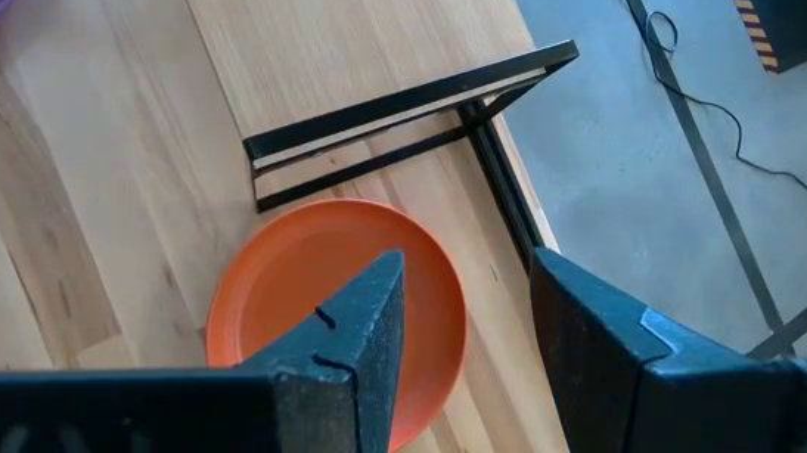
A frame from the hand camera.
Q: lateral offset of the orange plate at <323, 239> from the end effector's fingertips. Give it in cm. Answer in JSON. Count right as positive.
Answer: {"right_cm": -9}
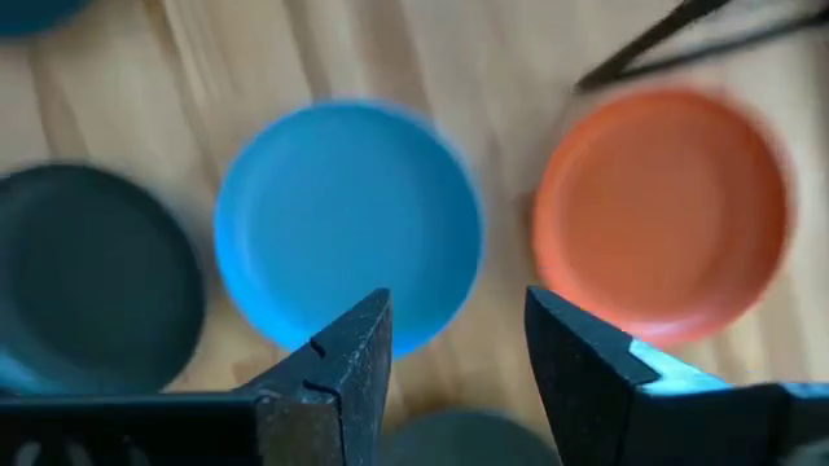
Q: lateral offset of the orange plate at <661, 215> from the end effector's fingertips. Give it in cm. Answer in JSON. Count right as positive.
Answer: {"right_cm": 18}
